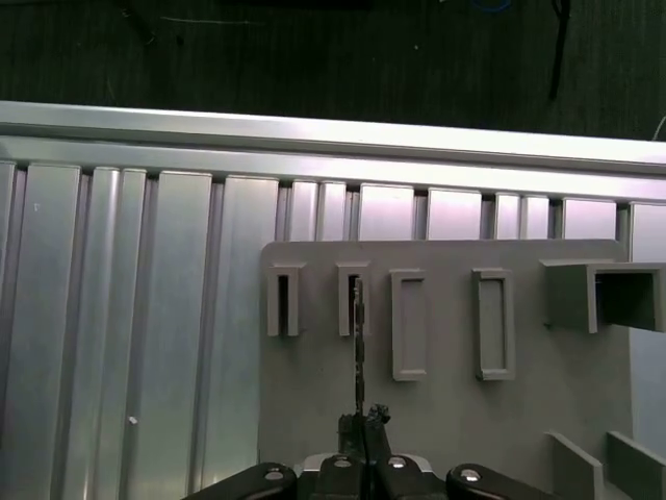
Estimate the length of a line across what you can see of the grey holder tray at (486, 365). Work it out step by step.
Actual span ≈ 20.6 cm
Edges: (261, 370), (629, 370)
Span in the image = 629 - 261 = 368 px
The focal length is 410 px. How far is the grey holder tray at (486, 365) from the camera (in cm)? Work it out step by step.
Distance = focal length · actual span / span in the image = 410 · 20.6 / 368 = 23.0 cm
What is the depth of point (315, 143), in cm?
24.0
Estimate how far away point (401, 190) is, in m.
0.239
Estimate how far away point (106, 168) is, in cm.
24.0
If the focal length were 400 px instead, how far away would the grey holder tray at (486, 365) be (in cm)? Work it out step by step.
Distance = focal length · actual span / span in the image = 400 · 20.6 / 368 = 22.4 cm
